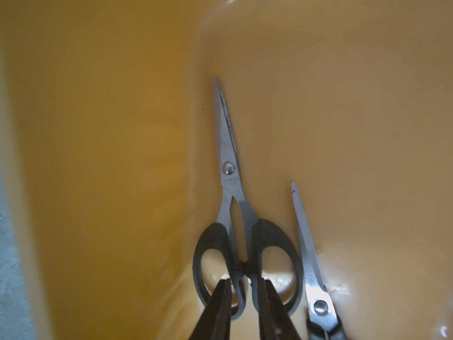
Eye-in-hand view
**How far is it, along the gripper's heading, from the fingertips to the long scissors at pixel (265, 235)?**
The long scissors at pixel (265, 235) is 1.7 centimeters ahead.

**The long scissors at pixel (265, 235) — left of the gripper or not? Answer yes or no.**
no

